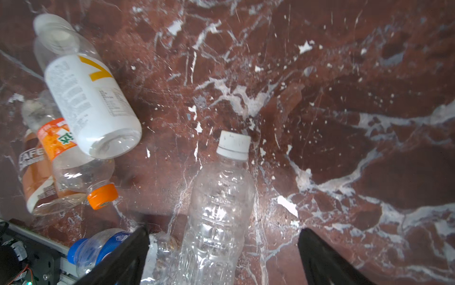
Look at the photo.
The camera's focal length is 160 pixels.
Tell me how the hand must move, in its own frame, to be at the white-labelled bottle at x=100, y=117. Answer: Left 12.4 cm, then up 3.6 cm, then forward 10.0 cm
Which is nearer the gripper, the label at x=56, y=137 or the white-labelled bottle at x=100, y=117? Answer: The white-labelled bottle
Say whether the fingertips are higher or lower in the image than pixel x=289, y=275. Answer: Higher
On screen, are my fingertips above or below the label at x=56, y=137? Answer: Below
